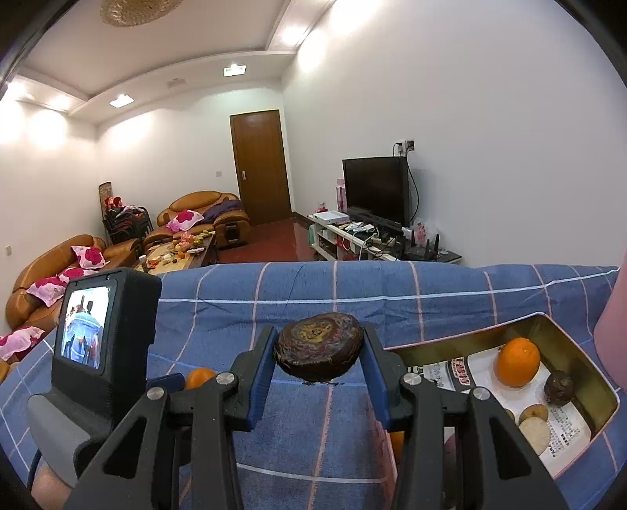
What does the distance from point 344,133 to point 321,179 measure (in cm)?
85.4

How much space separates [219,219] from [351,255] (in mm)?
2047

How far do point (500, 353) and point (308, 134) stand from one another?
338.0 cm

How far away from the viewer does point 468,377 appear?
17.3 cm

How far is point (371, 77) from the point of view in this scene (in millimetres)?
1423

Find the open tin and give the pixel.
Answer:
(580,353)

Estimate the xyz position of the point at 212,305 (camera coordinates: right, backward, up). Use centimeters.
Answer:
(-13.1, -28.2, -4.5)

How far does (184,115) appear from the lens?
306.8 cm

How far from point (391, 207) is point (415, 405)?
1598 millimetres

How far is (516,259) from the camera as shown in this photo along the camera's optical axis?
85.5 centimetres

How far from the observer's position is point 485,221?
99.0cm

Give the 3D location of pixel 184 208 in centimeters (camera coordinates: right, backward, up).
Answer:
(-205.0, -326.7, 96.6)

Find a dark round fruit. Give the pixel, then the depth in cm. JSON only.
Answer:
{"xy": [319, 350], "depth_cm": 9.5}

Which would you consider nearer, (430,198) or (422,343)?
(422,343)

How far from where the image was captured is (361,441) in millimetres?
145

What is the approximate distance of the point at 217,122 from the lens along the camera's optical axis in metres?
3.35

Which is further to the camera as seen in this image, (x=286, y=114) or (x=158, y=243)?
(x=286, y=114)

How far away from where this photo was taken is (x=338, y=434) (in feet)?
0.51

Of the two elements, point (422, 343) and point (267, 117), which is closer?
point (422, 343)
